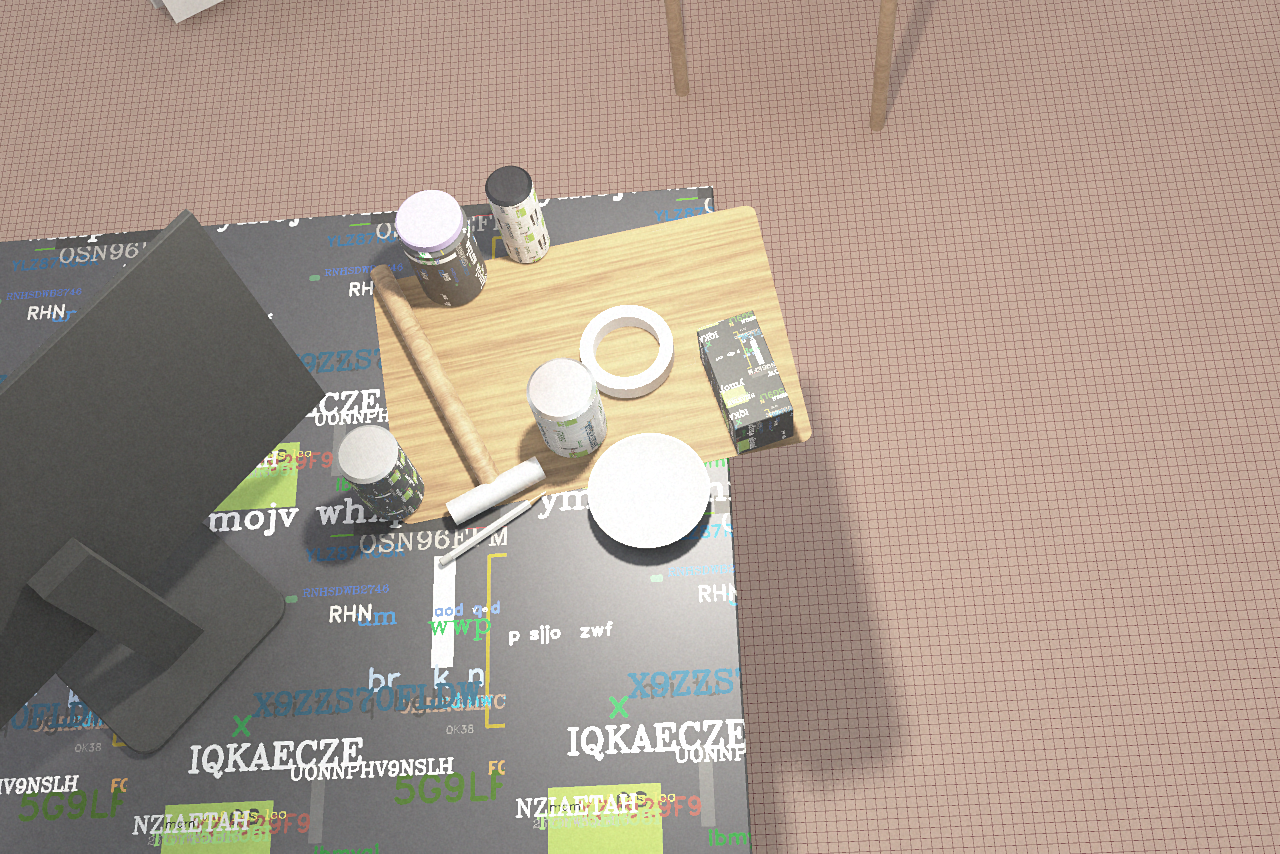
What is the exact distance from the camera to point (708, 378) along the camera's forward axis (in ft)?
5.133

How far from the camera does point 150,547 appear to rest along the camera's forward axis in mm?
1373

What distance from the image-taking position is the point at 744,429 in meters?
1.471

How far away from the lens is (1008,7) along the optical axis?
2.695 meters

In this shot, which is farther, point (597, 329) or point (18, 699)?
point (597, 329)

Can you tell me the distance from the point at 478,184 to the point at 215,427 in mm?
1397

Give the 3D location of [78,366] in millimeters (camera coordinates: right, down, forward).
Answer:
(-458, -49, 1136)

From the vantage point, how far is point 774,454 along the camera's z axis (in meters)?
2.380

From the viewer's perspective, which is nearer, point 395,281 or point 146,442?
point 146,442

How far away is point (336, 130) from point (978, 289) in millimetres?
1271

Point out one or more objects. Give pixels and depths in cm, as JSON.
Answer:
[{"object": "can", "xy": [380, 472], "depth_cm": 142.9}]

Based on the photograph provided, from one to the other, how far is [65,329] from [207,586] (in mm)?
488

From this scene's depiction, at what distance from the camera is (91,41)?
288.7cm

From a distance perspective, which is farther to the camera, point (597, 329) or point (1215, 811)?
point (1215, 811)

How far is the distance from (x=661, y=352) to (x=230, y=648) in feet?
1.858

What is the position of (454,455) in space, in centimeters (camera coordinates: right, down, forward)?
(-20.8, 3.2, 156.3)

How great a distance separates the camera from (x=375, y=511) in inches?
59.73

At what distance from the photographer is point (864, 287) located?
2488 mm
